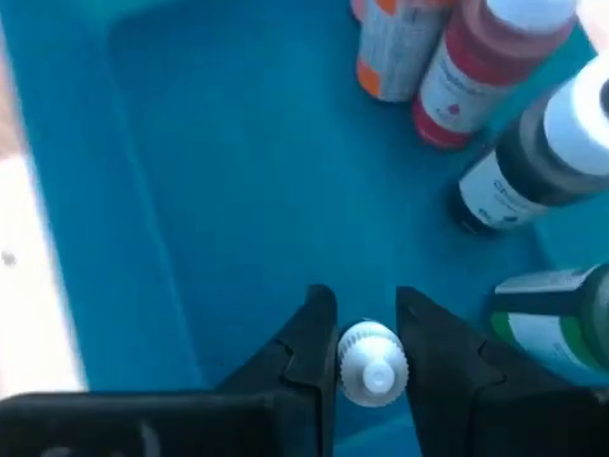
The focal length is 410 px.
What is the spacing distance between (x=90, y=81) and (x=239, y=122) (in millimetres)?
69

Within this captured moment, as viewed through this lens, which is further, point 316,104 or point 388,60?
point 316,104

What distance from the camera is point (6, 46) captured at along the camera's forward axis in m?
0.143

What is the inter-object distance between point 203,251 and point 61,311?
0.071m

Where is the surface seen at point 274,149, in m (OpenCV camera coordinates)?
(-0.014, -0.039, 0.203)

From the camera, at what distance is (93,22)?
8.29 inches

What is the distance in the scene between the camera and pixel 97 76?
7.93 inches

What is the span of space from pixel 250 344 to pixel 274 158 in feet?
0.291

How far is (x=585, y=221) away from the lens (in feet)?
0.587

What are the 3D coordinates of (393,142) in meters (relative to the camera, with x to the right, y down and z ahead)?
(0.044, -0.042, 0.199)

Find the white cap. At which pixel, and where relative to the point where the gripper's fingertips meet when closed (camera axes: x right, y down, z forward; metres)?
(372, 372), offset (-0.002, 0.011, -0.023)

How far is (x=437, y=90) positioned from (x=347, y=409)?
0.139 m

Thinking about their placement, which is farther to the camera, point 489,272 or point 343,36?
point 343,36

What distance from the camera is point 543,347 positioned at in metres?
0.137

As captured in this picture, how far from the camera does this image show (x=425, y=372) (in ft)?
0.257

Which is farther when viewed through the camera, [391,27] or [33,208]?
[33,208]

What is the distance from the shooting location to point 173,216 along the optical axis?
20.0 centimetres

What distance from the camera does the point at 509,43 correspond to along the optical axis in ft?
0.387
